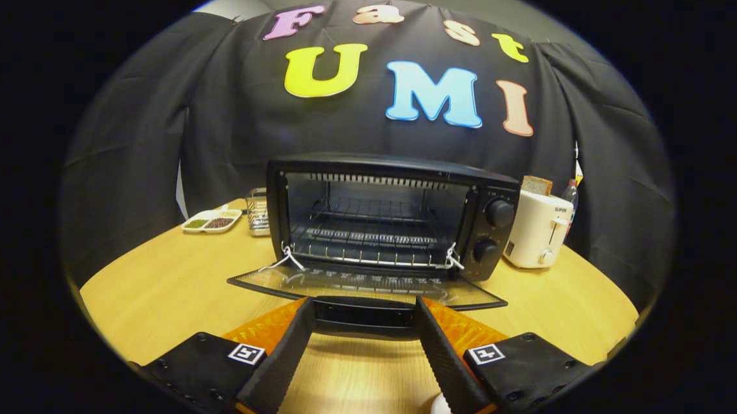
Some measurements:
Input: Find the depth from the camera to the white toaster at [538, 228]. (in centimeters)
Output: 28.7 cm
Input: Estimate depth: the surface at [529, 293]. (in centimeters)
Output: 23.8 cm
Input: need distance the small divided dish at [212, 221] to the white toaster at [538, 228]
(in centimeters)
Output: 72.4 cm
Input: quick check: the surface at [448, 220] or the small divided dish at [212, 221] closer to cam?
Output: the surface at [448, 220]
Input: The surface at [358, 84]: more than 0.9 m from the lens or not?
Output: no
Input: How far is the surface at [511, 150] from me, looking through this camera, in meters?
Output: 0.673 m
